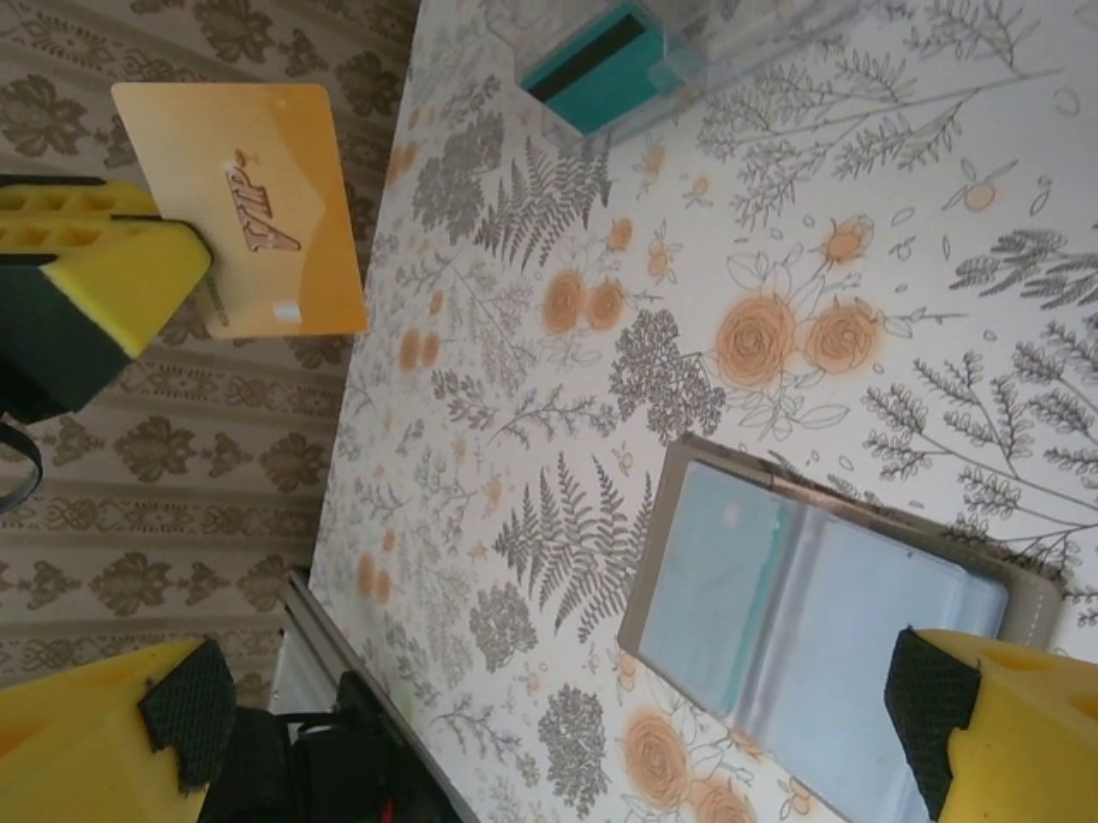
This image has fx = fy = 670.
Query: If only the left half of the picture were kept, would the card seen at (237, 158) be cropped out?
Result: no
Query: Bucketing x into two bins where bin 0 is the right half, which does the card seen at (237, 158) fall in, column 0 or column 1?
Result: column 1
